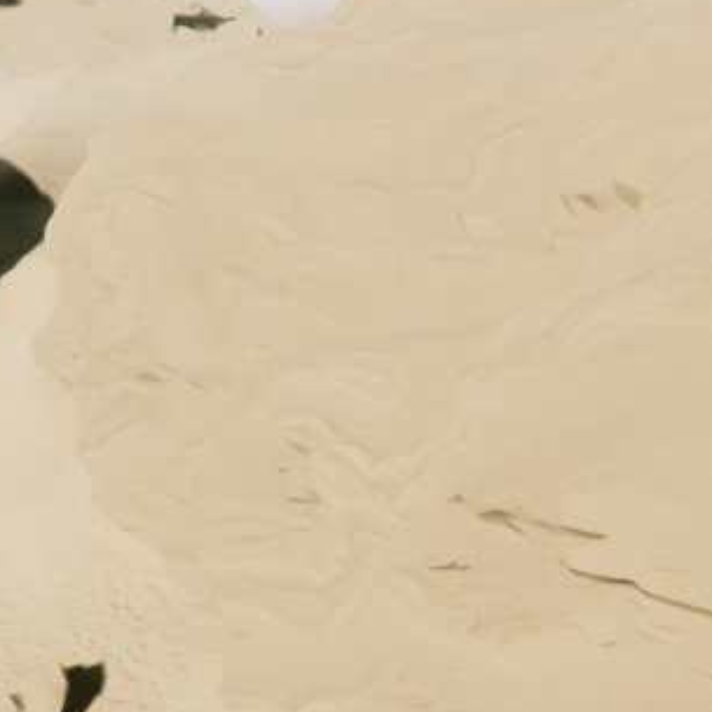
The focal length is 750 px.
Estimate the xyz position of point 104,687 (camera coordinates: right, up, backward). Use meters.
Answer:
(-6.09, -8.03, -17.14)

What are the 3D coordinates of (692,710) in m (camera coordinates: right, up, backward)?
(5.43, -5.75, -11.44)

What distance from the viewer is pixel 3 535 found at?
2250cm

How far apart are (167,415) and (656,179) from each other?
45.3 ft

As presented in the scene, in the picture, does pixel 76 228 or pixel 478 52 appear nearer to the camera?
pixel 478 52

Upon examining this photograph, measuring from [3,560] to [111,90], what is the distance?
33.8 m

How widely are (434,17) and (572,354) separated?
13.3 m

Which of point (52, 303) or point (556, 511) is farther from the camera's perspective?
point (52, 303)

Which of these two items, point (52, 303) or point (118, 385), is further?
point (52, 303)

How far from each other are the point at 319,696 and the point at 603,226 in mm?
11428

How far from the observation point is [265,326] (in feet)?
61.2

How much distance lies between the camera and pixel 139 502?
71.1 feet

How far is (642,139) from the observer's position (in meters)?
15.0

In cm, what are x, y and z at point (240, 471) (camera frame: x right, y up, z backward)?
(-297, -304, -1891)

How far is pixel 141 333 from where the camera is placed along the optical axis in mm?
20543

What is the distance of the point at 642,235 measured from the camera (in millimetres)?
13238

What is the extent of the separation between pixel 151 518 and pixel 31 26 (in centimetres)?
5696

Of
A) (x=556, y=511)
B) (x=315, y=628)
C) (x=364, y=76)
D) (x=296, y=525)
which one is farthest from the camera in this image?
(x=364, y=76)

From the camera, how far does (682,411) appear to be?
11.0 m

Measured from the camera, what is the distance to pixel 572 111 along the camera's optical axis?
54.2 ft

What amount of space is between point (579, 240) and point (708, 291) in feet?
16.1

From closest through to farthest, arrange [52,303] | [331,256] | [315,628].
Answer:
[315,628]
[331,256]
[52,303]

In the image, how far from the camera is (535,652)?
13400 mm
